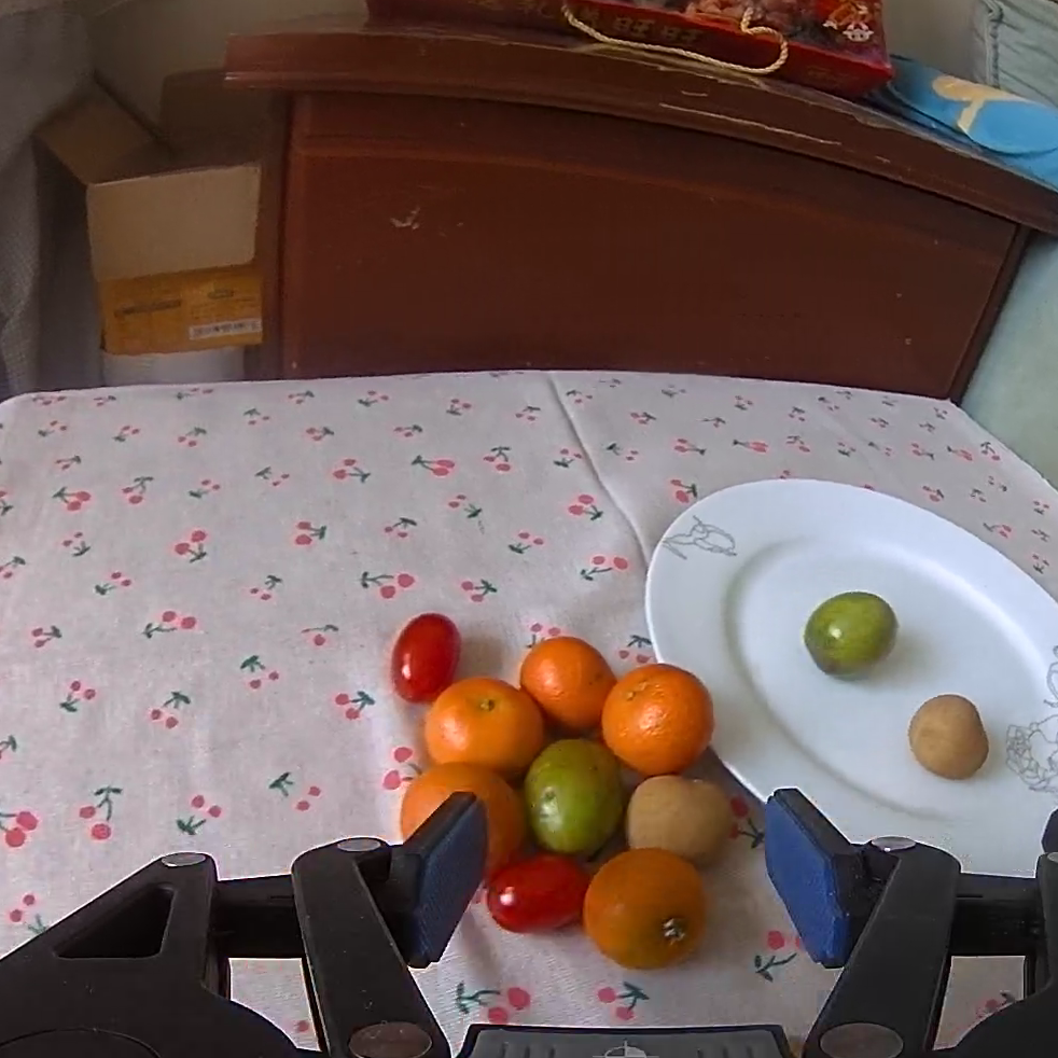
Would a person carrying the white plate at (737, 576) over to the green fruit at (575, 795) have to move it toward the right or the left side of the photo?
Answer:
Left
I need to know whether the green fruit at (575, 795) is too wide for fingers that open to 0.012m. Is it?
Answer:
Yes
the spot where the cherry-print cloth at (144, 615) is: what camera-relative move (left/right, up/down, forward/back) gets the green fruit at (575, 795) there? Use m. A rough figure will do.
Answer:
Left: 0.15m; up: 0.05m; forward: 0.03m
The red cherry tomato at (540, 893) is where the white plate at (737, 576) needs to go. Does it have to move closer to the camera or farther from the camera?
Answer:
Closer
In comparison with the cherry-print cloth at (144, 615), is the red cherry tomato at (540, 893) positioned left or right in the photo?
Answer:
Right
